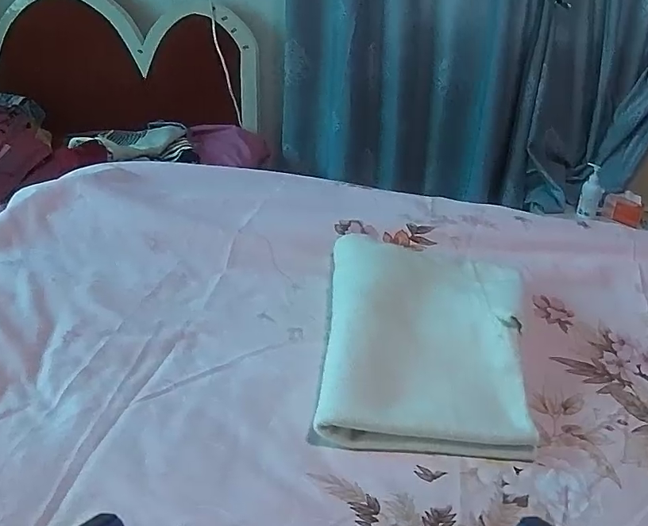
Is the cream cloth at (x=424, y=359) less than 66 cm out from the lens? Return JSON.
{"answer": true}

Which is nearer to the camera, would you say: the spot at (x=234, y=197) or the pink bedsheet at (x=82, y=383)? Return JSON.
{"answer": "pink bedsheet at (x=82, y=383)"}

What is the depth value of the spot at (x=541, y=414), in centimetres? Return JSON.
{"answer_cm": 48.6}

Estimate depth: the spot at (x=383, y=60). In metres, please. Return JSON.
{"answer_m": 1.775}

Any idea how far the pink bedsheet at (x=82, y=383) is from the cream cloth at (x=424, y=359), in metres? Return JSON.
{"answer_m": 0.306}

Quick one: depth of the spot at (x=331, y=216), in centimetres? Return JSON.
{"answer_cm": 77.5}

